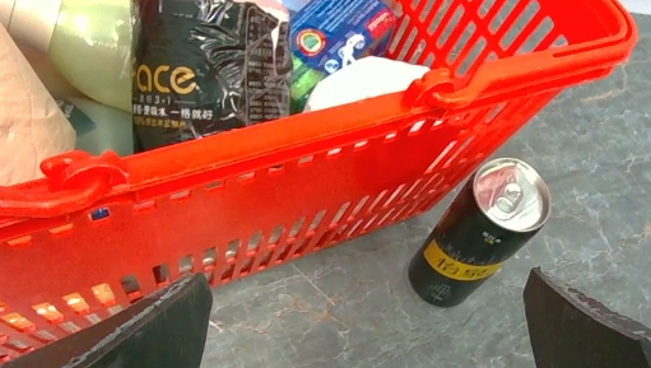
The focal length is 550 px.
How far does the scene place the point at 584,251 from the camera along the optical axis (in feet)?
1.679

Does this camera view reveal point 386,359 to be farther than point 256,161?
Yes

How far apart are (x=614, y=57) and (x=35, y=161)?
0.322 metres

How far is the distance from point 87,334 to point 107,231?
15.5cm

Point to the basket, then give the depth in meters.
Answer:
(540,33), 0.374 meters

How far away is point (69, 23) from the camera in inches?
15.05

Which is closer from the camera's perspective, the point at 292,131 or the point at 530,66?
the point at 292,131

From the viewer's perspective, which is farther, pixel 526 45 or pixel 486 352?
pixel 486 352

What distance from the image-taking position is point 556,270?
0.494 meters

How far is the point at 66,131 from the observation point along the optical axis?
13.58 inches

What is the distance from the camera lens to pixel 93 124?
408 millimetres

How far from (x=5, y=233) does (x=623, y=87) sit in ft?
2.201

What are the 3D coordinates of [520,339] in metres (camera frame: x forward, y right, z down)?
(0.451, 0.167, 0.133)

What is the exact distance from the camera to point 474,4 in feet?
1.298

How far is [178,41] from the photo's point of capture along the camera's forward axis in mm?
320

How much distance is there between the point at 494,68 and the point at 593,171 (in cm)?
37.7

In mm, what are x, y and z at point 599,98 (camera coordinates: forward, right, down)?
(631, 324, -101)

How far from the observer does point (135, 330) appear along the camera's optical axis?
0.342 ft
